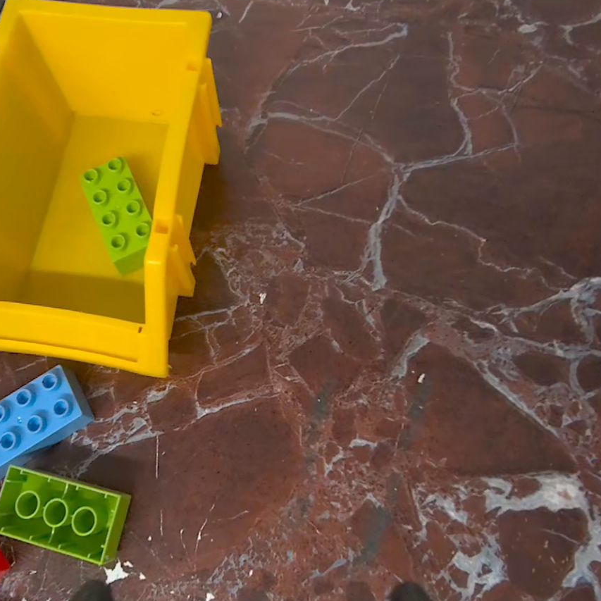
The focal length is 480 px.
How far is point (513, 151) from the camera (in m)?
0.309
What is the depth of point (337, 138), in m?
0.323
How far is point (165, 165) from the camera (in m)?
0.237
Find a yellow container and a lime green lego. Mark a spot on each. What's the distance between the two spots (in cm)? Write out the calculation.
Yellow container: pixel (94, 85), depth: about 31.1 cm
Lime green lego: pixel (57, 513), depth: about 25.5 cm
Gap across the image: about 24.1 cm
Depth gap = 31.1 - 25.5 = 5.6 cm
Total distance = sqrt(gap across the image^2 + depth gap^2) = sqrt(24.1^2 + 5.6^2) = 24.7 cm
